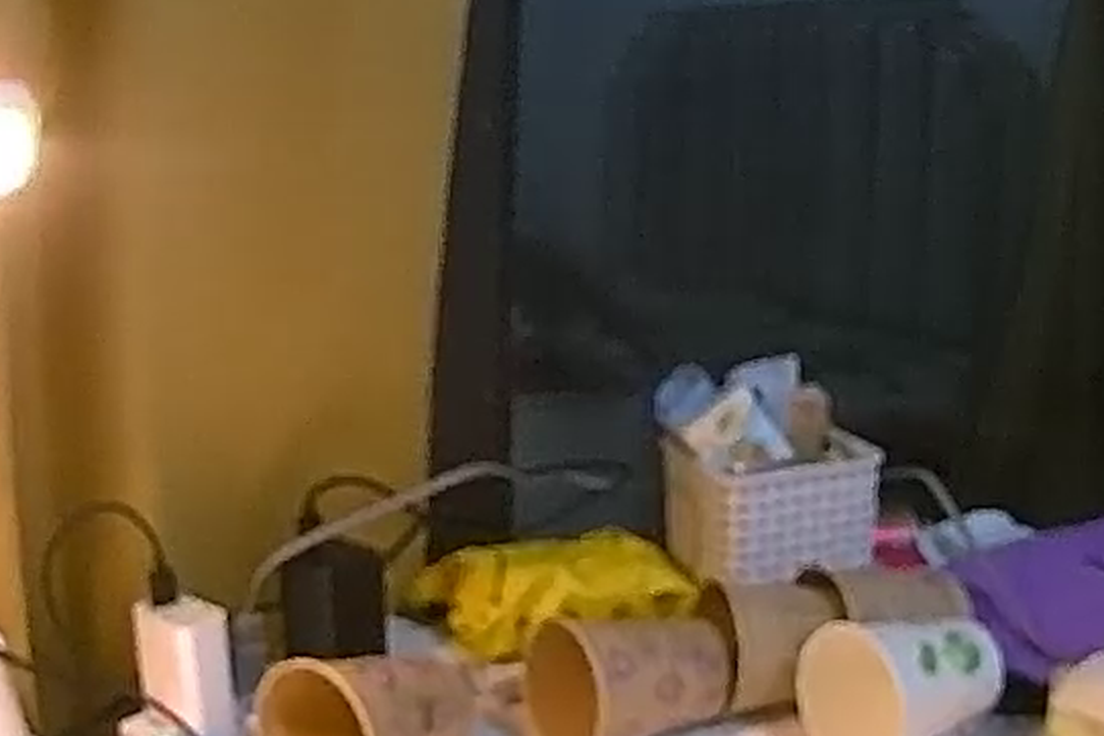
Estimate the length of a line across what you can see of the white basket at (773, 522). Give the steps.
True size ≈ 11.9 cm
Opposite edges: (667, 512), (879, 502)
Size in pixels = √((879 - 667)² + (512 - 502)²) = 212 px
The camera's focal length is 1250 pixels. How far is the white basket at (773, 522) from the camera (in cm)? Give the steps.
Distance from the camera = focal length · true size / size in pixels = 1250 · 11.9 / 212 = 70.2 cm
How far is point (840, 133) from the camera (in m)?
0.910
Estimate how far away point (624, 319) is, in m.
0.802
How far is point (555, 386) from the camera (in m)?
0.770
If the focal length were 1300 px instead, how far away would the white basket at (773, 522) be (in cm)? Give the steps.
Distance from the camera = focal length · true size / size in pixels = 1300 · 11.9 / 212 = 73.0 cm
